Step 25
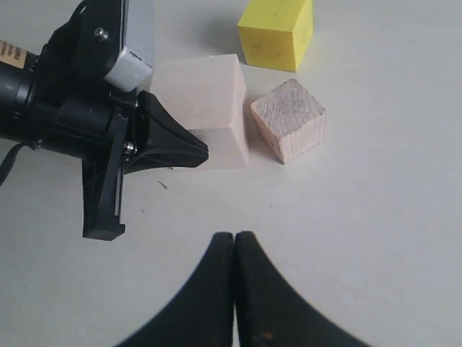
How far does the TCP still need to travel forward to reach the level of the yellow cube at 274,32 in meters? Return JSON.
{"answer_m": 0.274}

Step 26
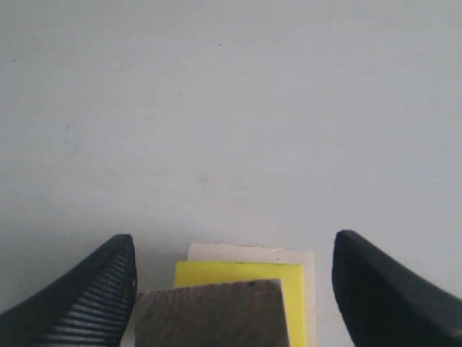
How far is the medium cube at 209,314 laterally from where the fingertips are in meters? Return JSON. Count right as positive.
{"right_m": -0.008}

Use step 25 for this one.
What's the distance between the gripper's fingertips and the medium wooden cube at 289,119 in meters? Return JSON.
{"answer_m": 0.210}

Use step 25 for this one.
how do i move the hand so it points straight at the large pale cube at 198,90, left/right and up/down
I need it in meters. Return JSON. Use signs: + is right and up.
{"right_m": -0.026, "up_m": 0.021}

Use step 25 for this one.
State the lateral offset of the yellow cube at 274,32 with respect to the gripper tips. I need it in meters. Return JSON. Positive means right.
{"right_m": 0.046}

